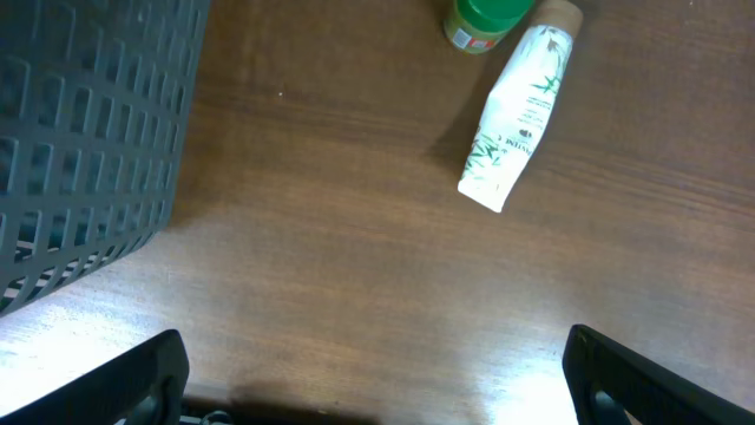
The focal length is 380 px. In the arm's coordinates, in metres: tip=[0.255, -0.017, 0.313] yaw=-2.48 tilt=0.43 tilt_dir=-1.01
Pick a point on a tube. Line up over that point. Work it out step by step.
Tube: pixel (525, 89)
Going straight down, the gripper lands at: (365, 236)
Gap right in the image: about 0.160 m
Gap up in the image: about 0.154 m
Image right, in the arm's axes = (cos(yaw), sin(yaw)) = (cos(-2.48), sin(-2.48)) = (-0.789, -0.614)
Image up, in the arm's axes = (-sin(yaw), cos(yaw)) = (0.614, -0.789)
Move = gap right * image right + gap up * image up = 0.160 * (-0.789, -0.614) + 0.154 * (0.614, -0.789) = (-0.032, -0.220) m
New position = tip + move = (0.255, -0.017) + (-0.032, -0.220) = (0.223, -0.237) m
Distance to move = sqrt((-0.032)^2 + (-0.220)^2) = 0.222 m
Lined up to begin with (within 0.02 m)? 0.222 >= 0.02, so no
